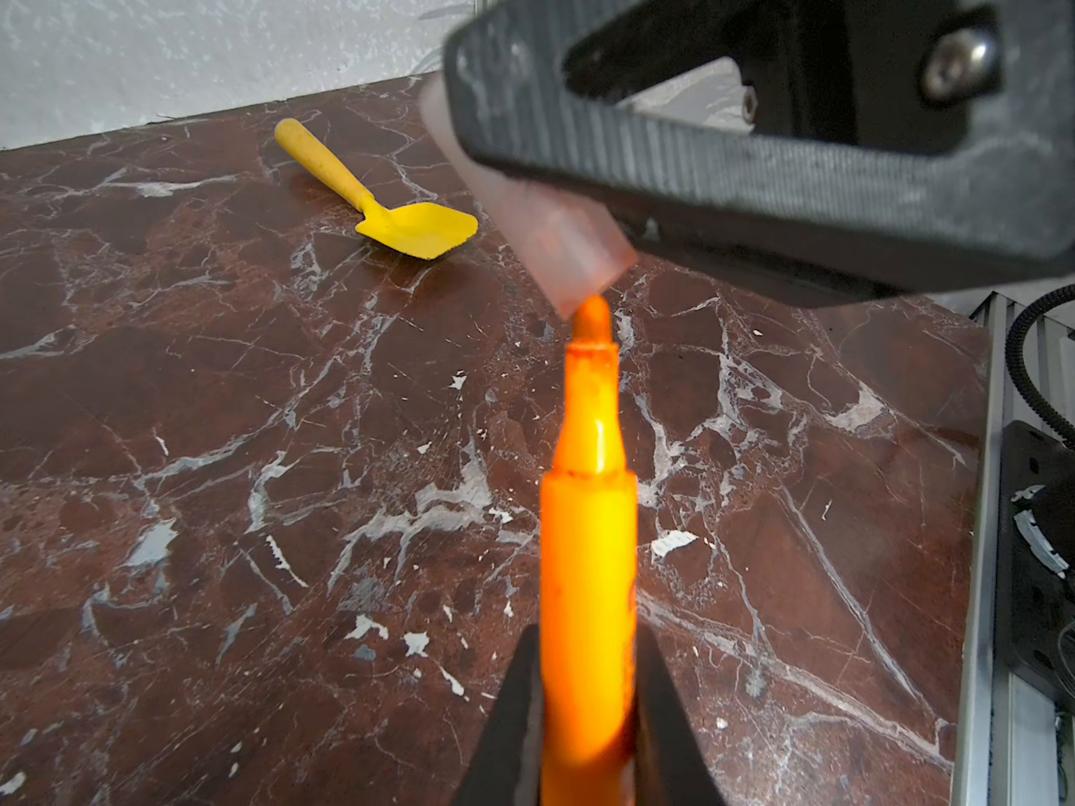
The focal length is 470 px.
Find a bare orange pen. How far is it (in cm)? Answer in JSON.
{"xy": [587, 541], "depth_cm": 6.6}
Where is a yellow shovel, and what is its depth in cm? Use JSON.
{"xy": [423, 230], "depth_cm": 38.2}
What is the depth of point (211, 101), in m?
0.476
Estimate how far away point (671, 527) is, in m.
0.261
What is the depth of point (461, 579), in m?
0.223
